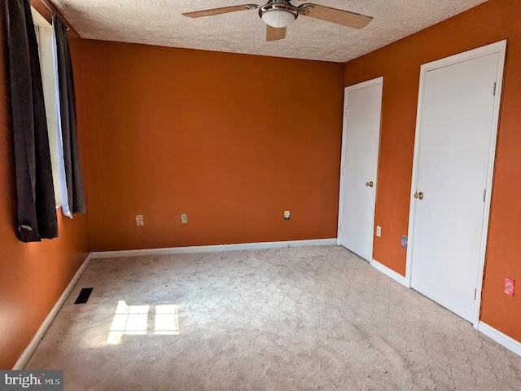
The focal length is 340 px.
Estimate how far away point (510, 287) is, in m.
2.299
